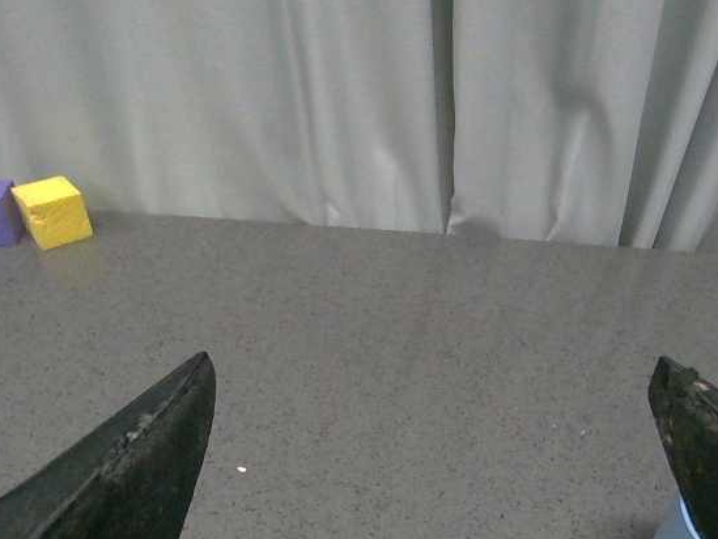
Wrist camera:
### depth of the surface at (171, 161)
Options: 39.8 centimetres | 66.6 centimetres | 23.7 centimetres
66.6 centimetres

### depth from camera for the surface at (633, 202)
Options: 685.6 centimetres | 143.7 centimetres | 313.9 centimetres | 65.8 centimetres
65.8 centimetres

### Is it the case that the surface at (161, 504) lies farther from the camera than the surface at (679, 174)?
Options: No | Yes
No

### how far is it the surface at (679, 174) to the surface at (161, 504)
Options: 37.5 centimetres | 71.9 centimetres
71.9 centimetres

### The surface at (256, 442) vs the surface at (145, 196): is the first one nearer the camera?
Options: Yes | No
Yes

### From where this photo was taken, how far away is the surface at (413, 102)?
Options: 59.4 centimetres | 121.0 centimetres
59.4 centimetres

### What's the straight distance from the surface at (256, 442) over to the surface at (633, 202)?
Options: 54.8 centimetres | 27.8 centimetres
54.8 centimetres

